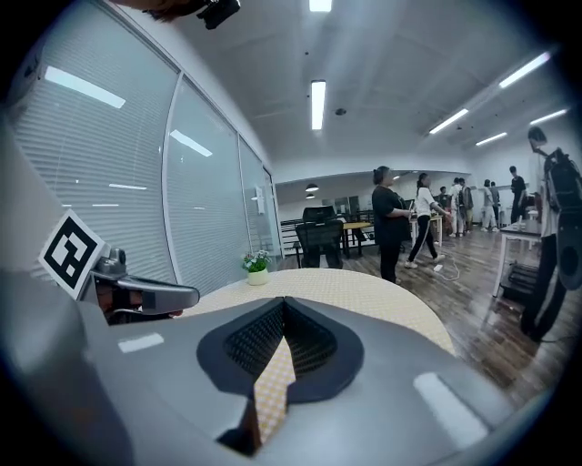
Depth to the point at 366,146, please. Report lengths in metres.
Maybe 3.239 m.
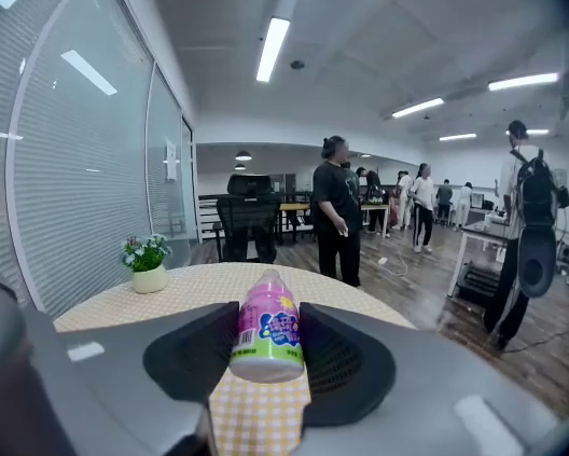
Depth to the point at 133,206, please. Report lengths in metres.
Maybe 0.879 m.
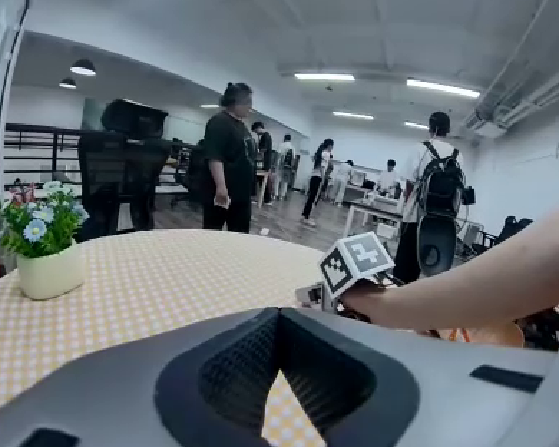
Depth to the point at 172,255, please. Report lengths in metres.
Maybe 0.509 m.
